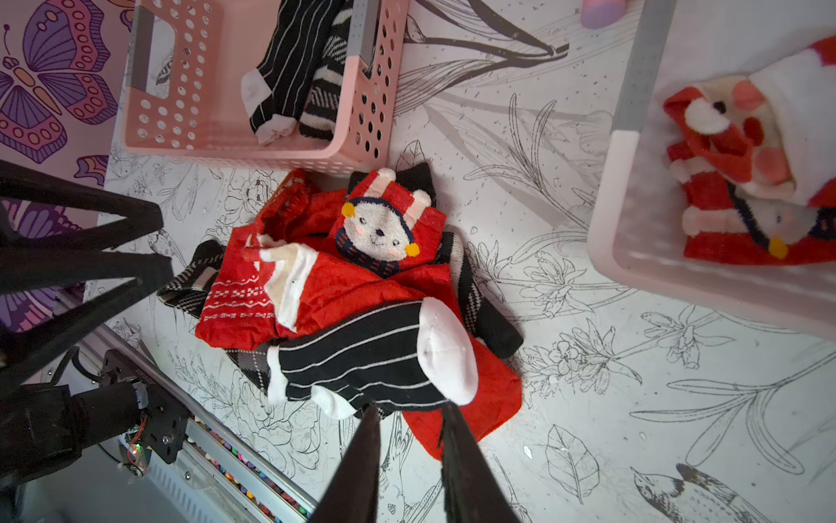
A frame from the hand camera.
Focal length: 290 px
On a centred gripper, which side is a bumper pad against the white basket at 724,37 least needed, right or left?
left
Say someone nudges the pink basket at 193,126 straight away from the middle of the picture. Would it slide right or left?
left
